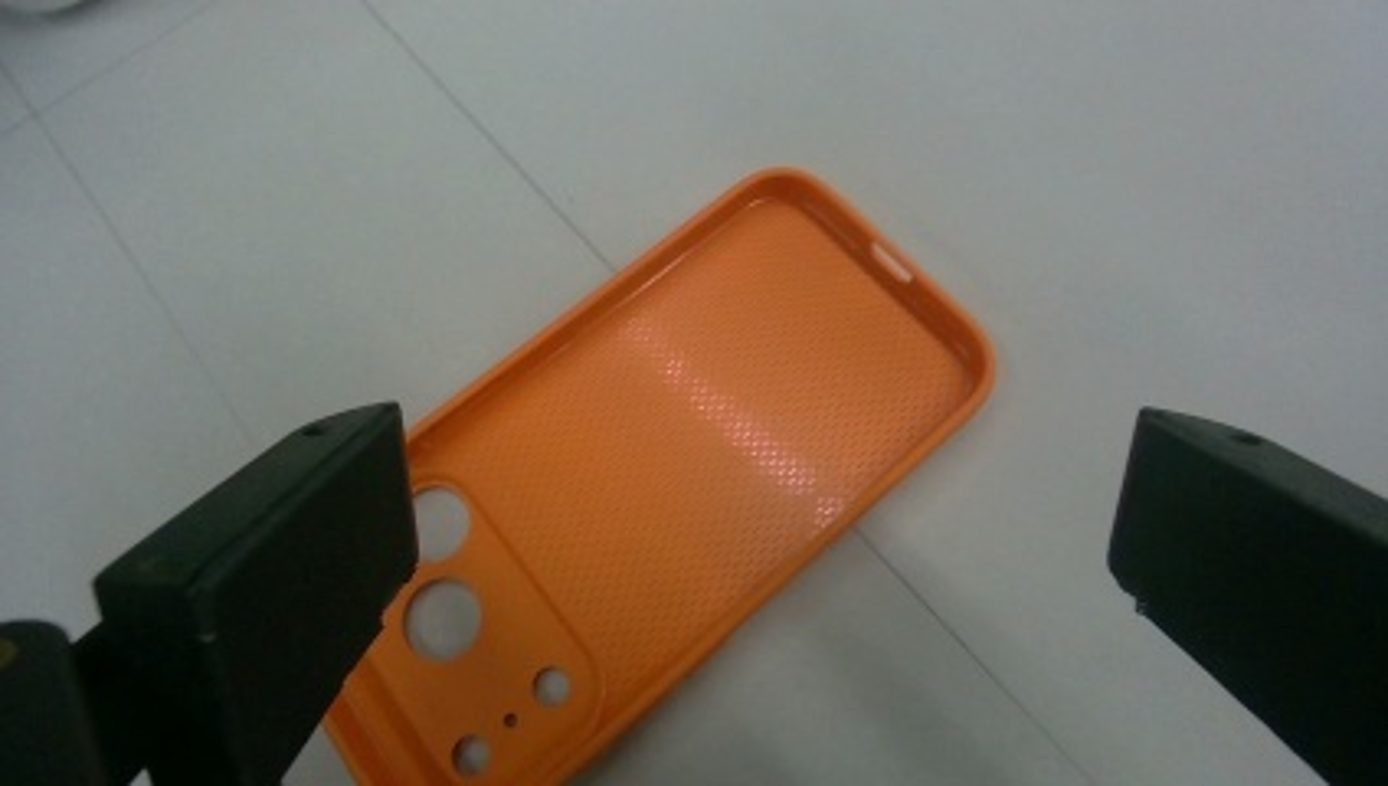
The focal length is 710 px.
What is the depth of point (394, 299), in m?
0.176
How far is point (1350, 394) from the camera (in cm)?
15.5
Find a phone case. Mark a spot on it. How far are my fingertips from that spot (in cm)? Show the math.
Where the fingertips would meet: at (748, 447), depth ≈ 11.2 cm
Phone case: at (689, 476), depth ≈ 15.6 cm
Forward = object depth − fingertip depth = 15.6 − 11.2 = 4.4 cm
Right of the fingertips ≈ -0.9 cm
Down from the fingertips ≈ 1.0 cm
Straight-line distance = √(forward² + right² + down²) = √(4.4² + (-0.9)² + 1.0²) = 4.6 cm
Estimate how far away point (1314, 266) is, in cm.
16.4
